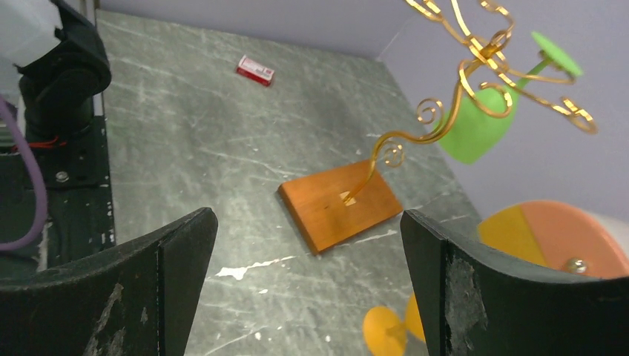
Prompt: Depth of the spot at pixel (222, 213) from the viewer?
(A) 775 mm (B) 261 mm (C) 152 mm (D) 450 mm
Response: D

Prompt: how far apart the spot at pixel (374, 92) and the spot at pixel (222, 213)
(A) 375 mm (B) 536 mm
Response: B

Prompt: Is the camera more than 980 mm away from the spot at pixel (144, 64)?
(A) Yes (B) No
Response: B

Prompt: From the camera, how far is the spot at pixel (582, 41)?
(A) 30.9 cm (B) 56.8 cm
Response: B

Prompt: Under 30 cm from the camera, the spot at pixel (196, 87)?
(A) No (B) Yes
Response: A

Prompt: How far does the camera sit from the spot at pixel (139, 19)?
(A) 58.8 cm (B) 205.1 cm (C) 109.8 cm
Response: A

